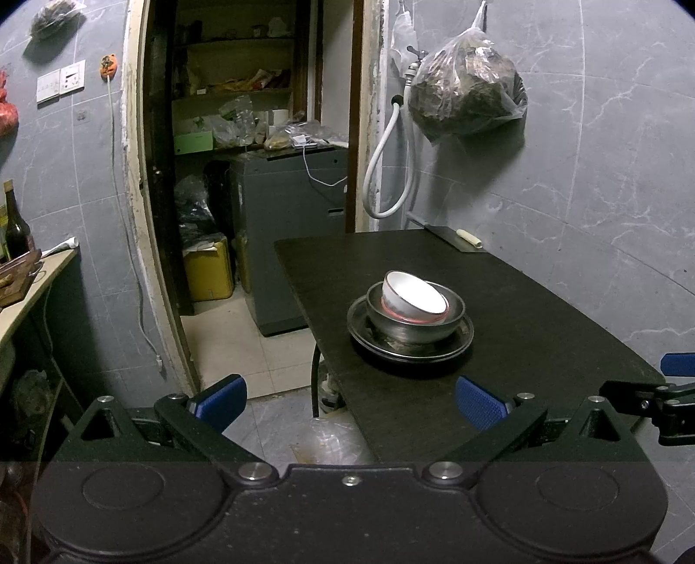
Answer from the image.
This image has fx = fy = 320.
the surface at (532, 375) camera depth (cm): 36.0
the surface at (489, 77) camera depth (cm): 47.1
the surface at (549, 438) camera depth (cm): 8.1
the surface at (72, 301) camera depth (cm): 75.0
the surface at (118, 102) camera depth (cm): 58.2
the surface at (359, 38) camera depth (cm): 79.5
